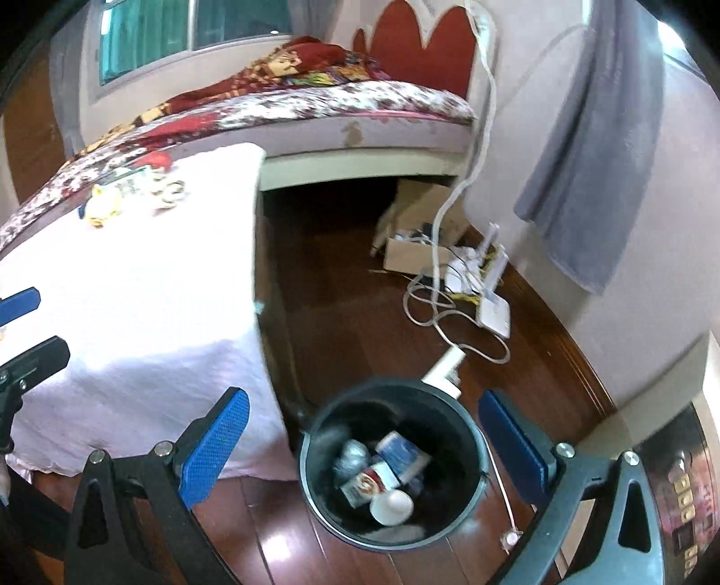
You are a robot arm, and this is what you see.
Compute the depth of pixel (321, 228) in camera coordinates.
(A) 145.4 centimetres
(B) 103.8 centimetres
B
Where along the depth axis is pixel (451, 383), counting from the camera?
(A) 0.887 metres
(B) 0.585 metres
B
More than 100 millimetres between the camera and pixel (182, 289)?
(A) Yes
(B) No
A
